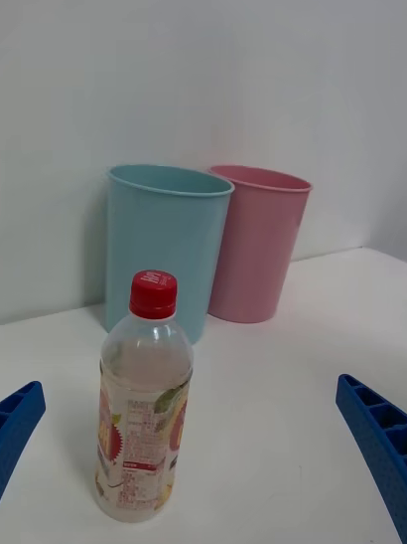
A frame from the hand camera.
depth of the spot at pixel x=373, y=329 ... 66.1 cm
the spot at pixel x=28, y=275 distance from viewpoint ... 52.3 cm
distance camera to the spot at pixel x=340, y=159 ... 84.1 cm
